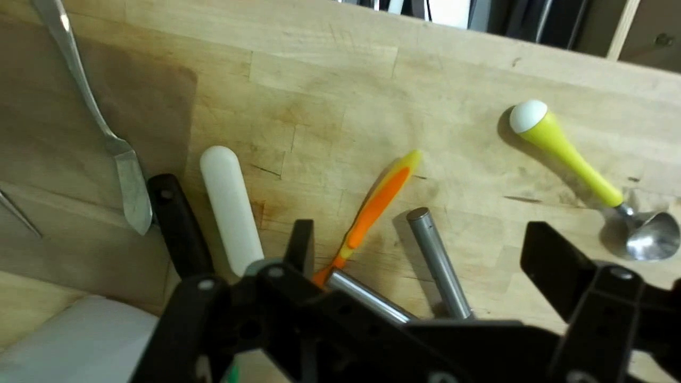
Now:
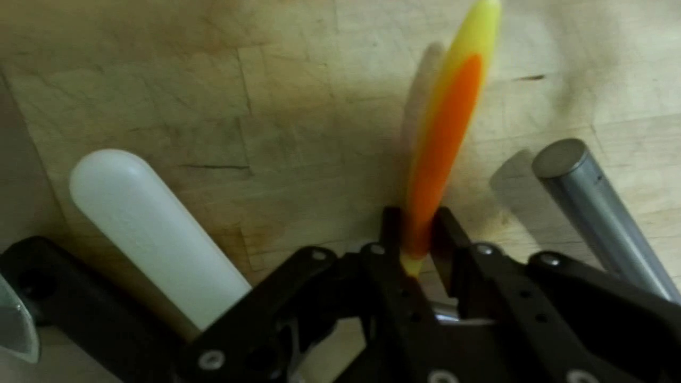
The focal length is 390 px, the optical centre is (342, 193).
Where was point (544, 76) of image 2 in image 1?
[426, 178]
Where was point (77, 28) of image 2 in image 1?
[234, 95]
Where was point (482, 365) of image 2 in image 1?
on the gripper
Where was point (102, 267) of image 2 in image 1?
[189, 201]
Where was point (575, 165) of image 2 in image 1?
[421, 216]
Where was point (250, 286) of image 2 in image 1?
[258, 235]
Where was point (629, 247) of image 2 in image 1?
[441, 266]
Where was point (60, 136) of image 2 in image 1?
[203, 134]
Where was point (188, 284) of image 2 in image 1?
[232, 220]
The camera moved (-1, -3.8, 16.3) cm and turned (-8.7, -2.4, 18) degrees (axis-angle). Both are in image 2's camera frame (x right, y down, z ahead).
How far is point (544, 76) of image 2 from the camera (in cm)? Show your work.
In image 1: (426, 178)
Lens distortion: small
Corrected for the turn = (426, 178) rotated by (8.7, 2.4, -18) degrees = (427, 89)
Parallax in x = 427 - 544 = -117 px
Pixels from centre = 427 - 342 = 85 px
Depth = (focal length * move right - pixels from centre * move ahead) / parallax = (390 * (-1) - 85 * 16.3) / (-117) = (-390 - 1385.5) / (-117) = -1775.5 / (-117) = 15.2 cm
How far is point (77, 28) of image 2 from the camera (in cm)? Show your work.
In image 1: (234, 95)
Lens distortion: small
Corrected for the turn = (234, 95) rotated by (8.7, 2.4, -18) degrees = (212, 70)
Parallax in x = 212 - 77 = 135 px
Pixels from centre = 212 - 342 = -130 px
Depth = (focal length * move right - pixels from centre * move ahead) / parallax = (390 * (-1) - (-130) * 16.3) / 135 = (-390 - (-2119)) / 135 = 1729 / 135 = 12.8 cm
